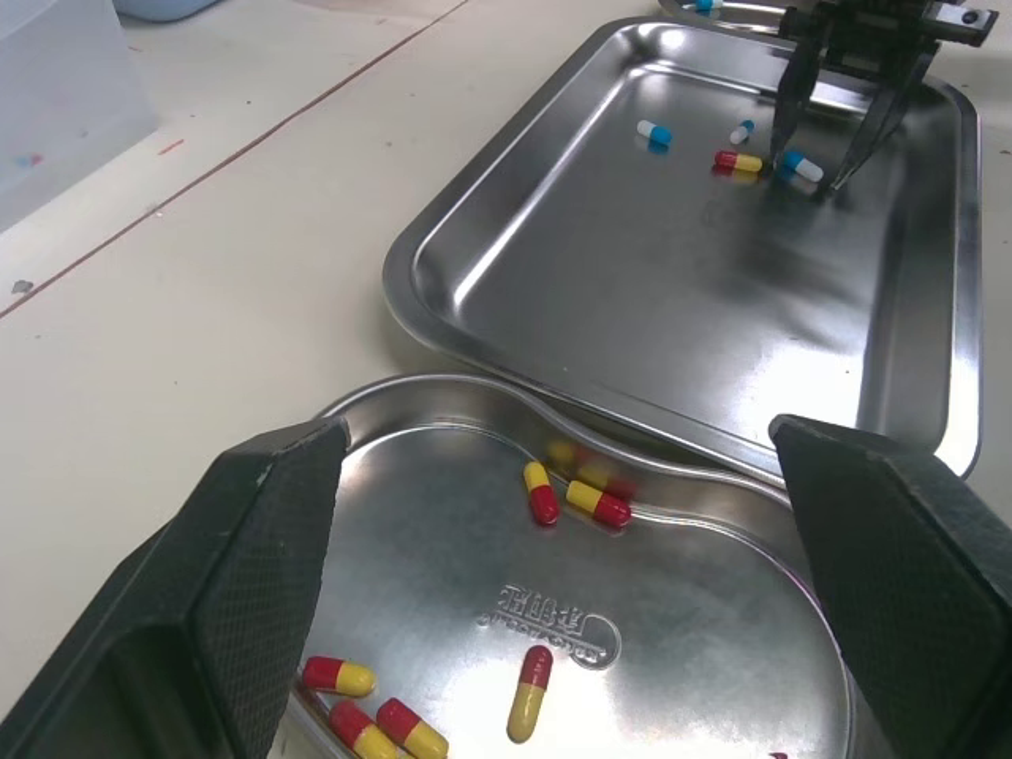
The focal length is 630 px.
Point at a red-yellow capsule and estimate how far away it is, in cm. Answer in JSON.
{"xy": [609, 509], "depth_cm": 19.1}
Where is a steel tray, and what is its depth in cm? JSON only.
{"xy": [683, 301], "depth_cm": 25.6}
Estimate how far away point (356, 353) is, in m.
0.230
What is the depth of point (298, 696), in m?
0.143
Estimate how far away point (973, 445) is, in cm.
18.4
